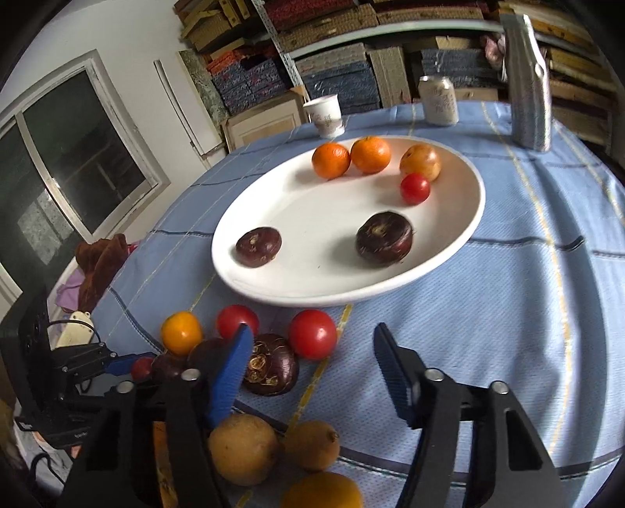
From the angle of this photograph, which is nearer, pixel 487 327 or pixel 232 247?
pixel 487 327

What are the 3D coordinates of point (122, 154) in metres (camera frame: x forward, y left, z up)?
(0.963, 1.125, 0.661)

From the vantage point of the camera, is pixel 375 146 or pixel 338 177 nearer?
pixel 375 146

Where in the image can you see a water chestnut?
[270, 365]

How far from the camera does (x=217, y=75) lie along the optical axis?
1.17 meters

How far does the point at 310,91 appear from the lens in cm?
110.0

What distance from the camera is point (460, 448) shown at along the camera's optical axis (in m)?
0.08

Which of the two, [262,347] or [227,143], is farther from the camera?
[227,143]

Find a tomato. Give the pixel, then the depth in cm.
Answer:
(415, 188), 18.4 cm

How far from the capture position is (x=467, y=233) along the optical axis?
119mm

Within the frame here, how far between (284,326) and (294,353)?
35mm

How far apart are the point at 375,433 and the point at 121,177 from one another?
5.216 ft

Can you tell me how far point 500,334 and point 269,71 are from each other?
5.310 feet

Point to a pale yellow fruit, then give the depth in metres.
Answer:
(420, 162), 0.190 metres

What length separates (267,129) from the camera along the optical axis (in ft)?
4.11

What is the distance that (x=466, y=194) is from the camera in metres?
0.16

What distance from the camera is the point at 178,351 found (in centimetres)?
16.0

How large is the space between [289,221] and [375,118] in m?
0.37

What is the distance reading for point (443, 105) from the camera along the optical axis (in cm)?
29.0

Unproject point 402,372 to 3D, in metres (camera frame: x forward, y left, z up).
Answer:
(0.075, -0.031, -0.037)
